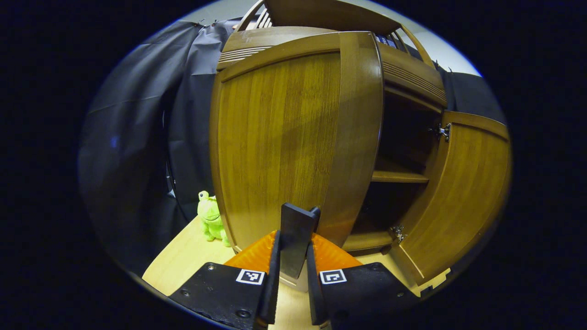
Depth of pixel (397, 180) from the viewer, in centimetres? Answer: 25.1 centimetres.
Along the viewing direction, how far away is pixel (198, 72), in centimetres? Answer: 45.3 centimetres.
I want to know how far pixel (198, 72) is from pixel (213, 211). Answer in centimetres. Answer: 71.1 centimetres.
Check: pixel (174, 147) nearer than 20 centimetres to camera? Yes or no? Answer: No.
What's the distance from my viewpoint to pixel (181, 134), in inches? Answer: 20.4 inches.
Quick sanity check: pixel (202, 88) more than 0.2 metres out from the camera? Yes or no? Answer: Yes.
